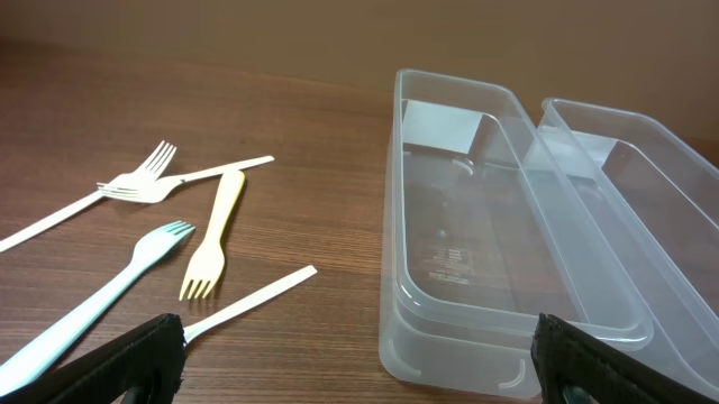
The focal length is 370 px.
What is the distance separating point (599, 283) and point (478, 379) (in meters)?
0.095

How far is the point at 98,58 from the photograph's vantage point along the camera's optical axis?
53.9cm

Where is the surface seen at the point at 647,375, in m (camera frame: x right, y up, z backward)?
(0.050, -0.030, -0.063)

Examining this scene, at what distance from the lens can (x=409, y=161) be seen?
44.5cm

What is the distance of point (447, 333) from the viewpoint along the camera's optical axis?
18.0 centimetres

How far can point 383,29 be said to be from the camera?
541 mm

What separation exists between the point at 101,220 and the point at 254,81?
325 millimetres

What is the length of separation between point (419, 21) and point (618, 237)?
1.337 ft

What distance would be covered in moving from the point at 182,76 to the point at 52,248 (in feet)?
1.111

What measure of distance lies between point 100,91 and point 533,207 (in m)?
0.532

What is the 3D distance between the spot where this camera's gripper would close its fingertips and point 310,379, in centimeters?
16.2

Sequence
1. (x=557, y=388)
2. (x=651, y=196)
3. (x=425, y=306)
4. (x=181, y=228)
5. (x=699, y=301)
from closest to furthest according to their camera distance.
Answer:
1. (x=557, y=388)
2. (x=425, y=306)
3. (x=699, y=301)
4. (x=181, y=228)
5. (x=651, y=196)

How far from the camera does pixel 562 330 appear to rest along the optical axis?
83mm

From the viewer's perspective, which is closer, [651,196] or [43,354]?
[43,354]

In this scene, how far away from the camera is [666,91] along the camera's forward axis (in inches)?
23.31

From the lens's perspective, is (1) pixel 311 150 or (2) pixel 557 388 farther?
(1) pixel 311 150

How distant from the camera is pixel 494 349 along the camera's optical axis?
189 mm

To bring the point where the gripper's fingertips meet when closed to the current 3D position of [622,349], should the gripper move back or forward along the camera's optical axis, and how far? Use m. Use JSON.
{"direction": "forward", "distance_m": 0.078}

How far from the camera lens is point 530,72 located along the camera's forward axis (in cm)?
57.6

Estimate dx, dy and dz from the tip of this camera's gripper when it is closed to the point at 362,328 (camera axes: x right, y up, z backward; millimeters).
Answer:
(3, -58, -171)

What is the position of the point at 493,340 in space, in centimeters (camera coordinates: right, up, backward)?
(6.7, -6.9, -18.2)

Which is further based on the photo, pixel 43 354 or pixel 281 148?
pixel 281 148

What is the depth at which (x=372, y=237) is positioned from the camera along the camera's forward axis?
0.338 m

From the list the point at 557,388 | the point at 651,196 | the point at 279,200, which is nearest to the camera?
the point at 557,388

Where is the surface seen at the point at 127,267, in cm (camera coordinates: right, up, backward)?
(-17.4, -4.8, -27.0)

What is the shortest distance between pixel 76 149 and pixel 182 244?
18.6 cm

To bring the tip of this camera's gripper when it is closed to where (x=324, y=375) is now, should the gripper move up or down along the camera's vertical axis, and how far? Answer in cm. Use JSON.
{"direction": "down", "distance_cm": 7.9}
